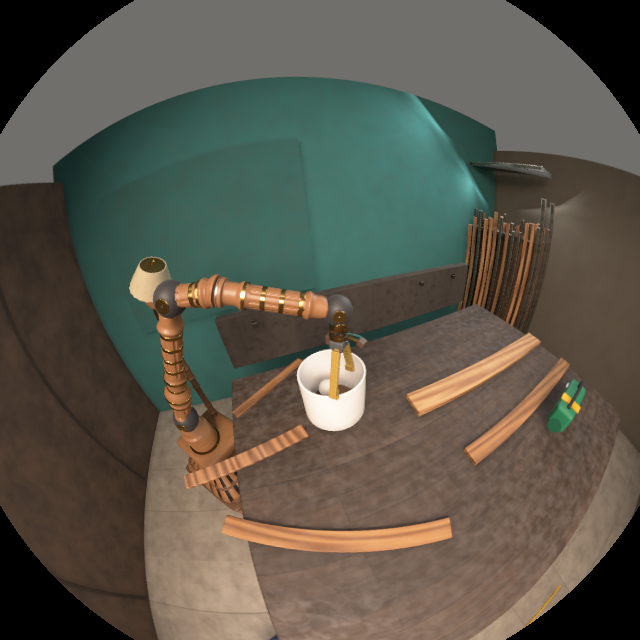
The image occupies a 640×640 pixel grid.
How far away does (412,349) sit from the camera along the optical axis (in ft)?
4.532

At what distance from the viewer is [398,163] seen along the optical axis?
5.293 feet

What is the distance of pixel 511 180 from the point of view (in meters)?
1.712

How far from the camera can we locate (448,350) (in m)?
1.313

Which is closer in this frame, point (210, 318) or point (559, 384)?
point (559, 384)

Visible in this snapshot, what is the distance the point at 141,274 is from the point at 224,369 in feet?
5.196

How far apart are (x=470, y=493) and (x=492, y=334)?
4.070 feet

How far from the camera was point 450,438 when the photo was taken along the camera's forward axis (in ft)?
2.626

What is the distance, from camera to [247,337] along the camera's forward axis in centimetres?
142.2

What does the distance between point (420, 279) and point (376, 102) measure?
1685mm

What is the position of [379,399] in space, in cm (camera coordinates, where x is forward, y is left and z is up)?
(108.2, -31.0, -41.4)

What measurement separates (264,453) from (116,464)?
1.559 meters

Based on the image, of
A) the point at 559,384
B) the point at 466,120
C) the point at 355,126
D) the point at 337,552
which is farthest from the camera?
the point at 466,120

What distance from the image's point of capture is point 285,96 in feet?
3.581

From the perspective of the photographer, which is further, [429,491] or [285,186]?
[285,186]

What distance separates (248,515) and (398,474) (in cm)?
62.9

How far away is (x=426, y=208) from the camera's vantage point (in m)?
1.911

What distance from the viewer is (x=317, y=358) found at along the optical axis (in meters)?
1.079

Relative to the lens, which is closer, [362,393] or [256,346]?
[362,393]

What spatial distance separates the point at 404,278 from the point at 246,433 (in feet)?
4.847

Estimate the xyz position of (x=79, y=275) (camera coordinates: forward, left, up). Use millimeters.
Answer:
(1105, 2122, 393)

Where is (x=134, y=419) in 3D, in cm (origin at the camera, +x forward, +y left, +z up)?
(151.9, 185.1, -99.3)

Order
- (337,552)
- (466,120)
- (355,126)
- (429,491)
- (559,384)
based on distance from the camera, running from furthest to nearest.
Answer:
(466,120) → (355,126) → (559,384) → (429,491) → (337,552)
